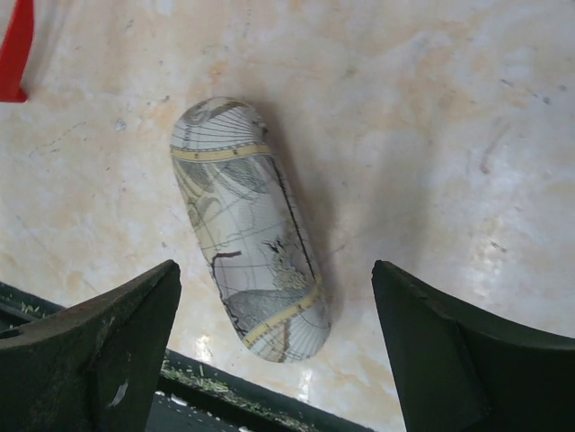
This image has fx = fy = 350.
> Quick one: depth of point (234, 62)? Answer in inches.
About 8.3 in
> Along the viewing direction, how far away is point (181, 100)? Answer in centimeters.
About 22.8 cm
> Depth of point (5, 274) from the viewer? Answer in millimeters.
About 324 mm
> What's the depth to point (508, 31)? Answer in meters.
About 0.165 m
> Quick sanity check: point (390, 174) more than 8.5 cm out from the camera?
Yep
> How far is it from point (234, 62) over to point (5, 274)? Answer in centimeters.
About 29.5 cm
